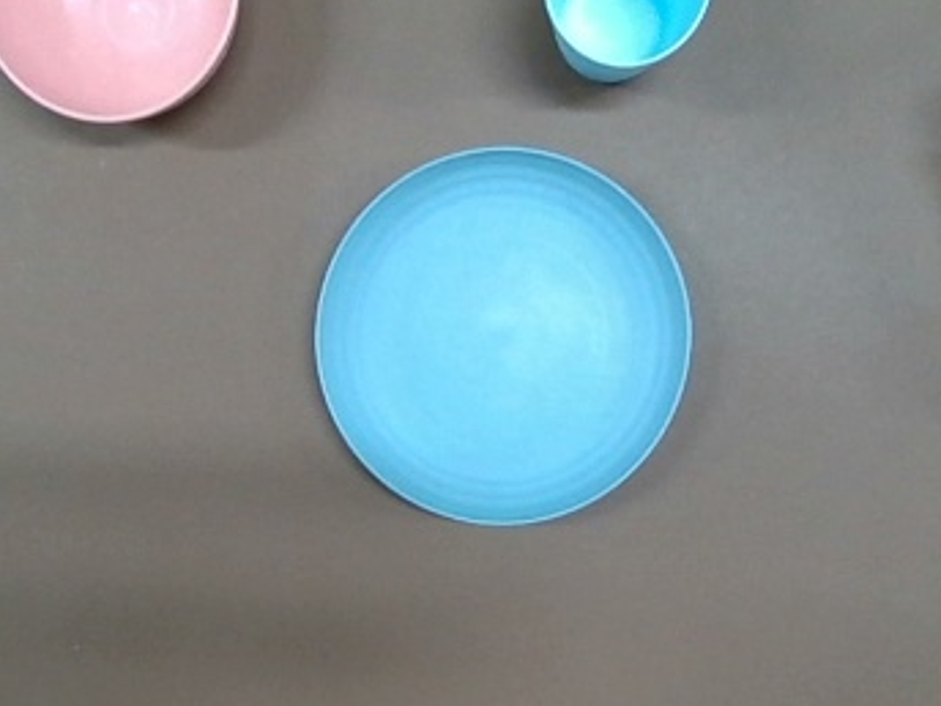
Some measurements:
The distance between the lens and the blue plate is 58.5 cm.
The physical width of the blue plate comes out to 20.7 cm.
